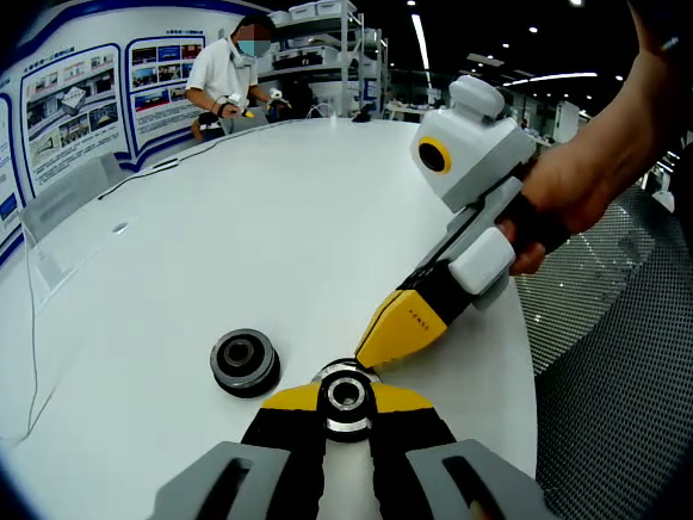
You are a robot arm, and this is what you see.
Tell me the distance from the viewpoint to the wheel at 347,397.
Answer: around 12.1 cm
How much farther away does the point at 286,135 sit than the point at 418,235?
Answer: around 62.2 cm
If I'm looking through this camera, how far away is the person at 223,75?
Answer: around 104.2 cm
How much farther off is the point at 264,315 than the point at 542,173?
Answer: around 6.2 cm
